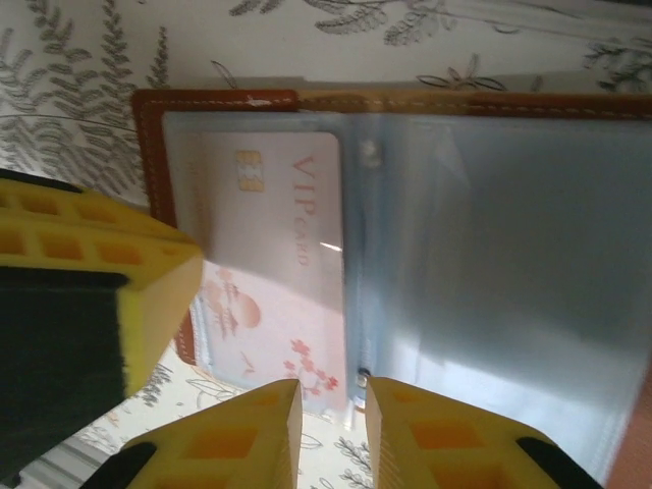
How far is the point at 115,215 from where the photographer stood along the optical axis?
4.22 inches

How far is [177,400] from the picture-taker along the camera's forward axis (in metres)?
0.182

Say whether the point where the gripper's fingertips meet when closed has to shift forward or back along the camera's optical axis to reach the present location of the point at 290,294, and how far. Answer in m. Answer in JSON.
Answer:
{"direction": "forward", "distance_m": 0.025}

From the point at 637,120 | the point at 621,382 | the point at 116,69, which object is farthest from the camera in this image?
the point at 116,69

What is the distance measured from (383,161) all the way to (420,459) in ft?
0.221

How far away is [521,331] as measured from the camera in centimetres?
10.7

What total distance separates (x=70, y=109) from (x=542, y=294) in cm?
16.5

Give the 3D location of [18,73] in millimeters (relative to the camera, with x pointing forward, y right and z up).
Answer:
(145, -114, 63)

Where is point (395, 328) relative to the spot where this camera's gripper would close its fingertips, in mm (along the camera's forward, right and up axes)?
(24, 19, 11)

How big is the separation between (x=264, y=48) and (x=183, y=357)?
0.123 m

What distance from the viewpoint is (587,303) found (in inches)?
3.86

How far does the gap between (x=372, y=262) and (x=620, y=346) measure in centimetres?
6.6

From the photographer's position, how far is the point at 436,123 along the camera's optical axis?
96 millimetres

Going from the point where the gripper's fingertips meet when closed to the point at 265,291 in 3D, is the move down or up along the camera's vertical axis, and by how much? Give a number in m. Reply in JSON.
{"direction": "up", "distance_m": 0.021}

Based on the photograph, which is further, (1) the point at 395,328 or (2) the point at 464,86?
(1) the point at 395,328

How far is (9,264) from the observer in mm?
70

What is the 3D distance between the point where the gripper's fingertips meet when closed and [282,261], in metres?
0.041

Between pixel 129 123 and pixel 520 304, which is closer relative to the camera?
pixel 520 304

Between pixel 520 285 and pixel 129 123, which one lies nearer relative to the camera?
pixel 520 285

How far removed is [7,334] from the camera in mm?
70

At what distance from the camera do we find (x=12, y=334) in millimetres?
70

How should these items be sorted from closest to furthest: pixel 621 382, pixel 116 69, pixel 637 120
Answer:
pixel 637 120, pixel 621 382, pixel 116 69

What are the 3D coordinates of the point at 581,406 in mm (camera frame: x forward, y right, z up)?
(109, 70, -45)

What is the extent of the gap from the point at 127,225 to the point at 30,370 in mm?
42

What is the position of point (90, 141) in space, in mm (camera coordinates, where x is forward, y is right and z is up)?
(144, -87, 38)

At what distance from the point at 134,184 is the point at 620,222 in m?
0.148

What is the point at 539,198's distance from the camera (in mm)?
94
